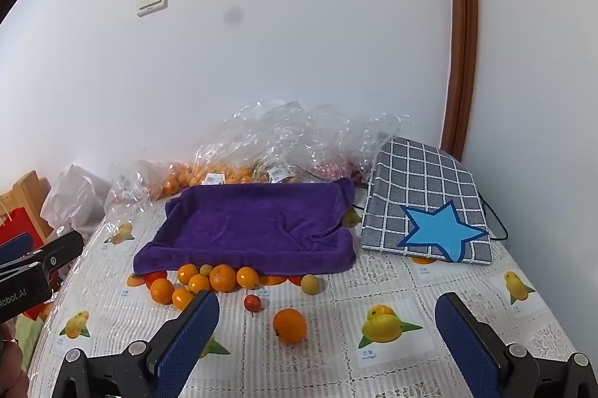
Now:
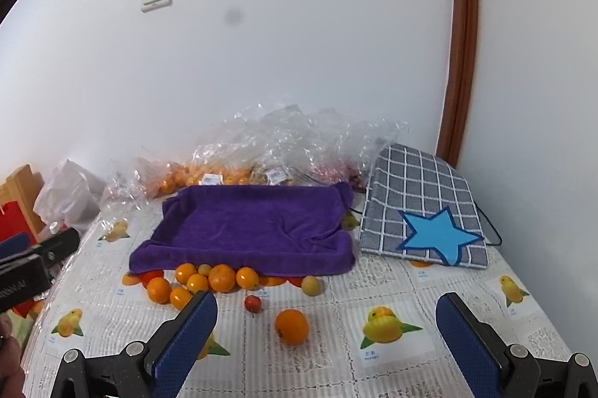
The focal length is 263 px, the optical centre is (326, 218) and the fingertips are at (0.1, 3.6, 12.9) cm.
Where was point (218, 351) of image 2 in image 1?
[218, 350]
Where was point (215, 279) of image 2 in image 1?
[216, 279]
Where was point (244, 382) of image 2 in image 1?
[243, 381]
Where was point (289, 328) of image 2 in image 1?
[286, 327]
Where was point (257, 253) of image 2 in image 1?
[257, 253]
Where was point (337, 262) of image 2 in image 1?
[337, 260]
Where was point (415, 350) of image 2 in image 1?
[414, 349]
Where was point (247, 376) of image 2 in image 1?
[246, 374]
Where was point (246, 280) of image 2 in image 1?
[246, 280]
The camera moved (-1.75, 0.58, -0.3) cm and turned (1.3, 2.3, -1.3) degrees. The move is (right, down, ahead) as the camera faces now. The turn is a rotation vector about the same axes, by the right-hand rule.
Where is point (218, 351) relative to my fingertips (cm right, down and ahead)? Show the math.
Same point in image 1: (218, 350)
Lens distortion: too large to triangulate
Estimated depth ~ 27.4 cm
Right of the camera ~ -13.3 cm
Down from the camera ~ 16.4 cm
From the fingertips = (right, down, depth) - fingertips = (-13.3, 16.4, 27.4) - (0.1, 3.6, 12.9) = (-13.4, 12.8, 14.5) cm
Between the fingers? no
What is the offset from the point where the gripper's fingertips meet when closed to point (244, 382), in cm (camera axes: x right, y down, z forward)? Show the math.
Same point in image 1: (243, 381)
Lens distortion: too large to triangulate
Estimated depth ~ 24.6 cm
Right of the camera ~ -9.3 cm
Down from the camera ~ 18.6 cm
From the fingertips = (right, down, depth) - fingertips = (-9.3, 18.6, 24.6) - (0.1, 3.6, 12.9) = (-9.4, 15.0, 11.7) cm
Between the fingers? no
